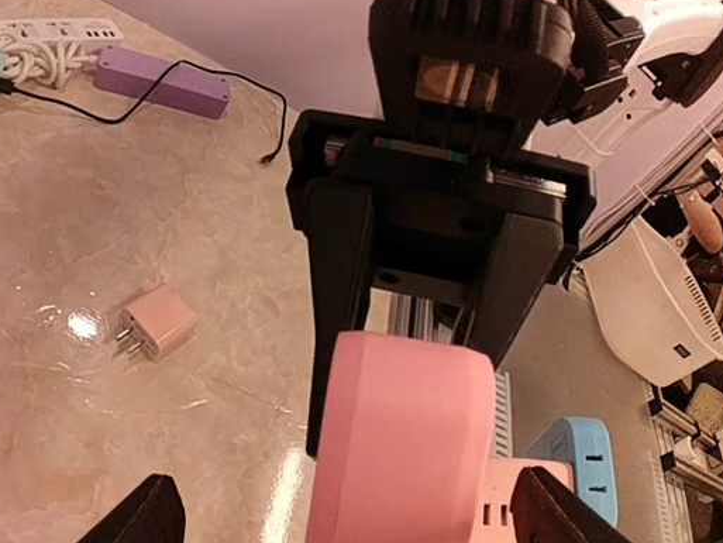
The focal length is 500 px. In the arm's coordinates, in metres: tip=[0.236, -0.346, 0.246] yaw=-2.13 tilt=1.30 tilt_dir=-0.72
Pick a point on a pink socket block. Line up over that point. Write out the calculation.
Pink socket block: pixel (409, 421)
Where the gripper would land: (345, 498)
Offset right in the picture ≈ -0.001 m
Offset up in the picture ≈ 0.006 m
Picture right, in the arm's axes = (cos(yaw), sin(yaw)) = (cos(-2.13), sin(-2.13)) = (-0.531, -0.848)
Picture up, in the arm's axes = (-sin(yaw), cos(yaw)) = (0.848, -0.531)
Move = offset right × picture right + offset up × picture up = -0.001 × (-0.531, -0.848) + 0.006 × (0.848, -0.531) = (0.006, -0.002) m
Target = tip + move = (0.236, -0.346) + (0.006, -0.002) = (0.242, -0.348) m
Distance to move = √(0.006² + (-0.002)²) = 0.006 m
Lined up before the move (within 0.02 m)? 0.006 < 0.02, so yes
